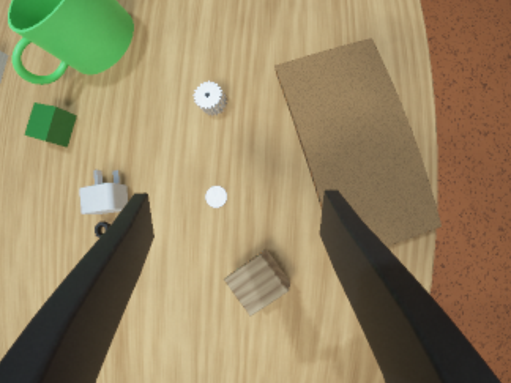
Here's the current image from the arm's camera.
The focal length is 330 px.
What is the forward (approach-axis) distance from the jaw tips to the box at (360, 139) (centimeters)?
12.3 cm

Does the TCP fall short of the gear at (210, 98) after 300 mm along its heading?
no

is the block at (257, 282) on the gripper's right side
yes

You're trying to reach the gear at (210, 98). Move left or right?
left

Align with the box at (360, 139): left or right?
right

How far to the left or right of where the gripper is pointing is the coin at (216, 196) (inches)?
0.7 in left

